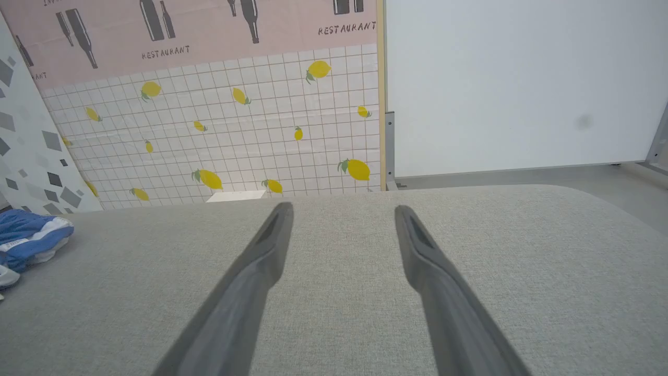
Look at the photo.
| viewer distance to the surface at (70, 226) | 39.3 cm |
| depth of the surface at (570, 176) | 109.9 cm |
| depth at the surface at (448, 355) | 6.1 cm |
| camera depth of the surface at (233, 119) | 90.5 cm |
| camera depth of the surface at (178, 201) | 107.8 cm |
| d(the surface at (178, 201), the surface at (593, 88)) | 169.4 cm |
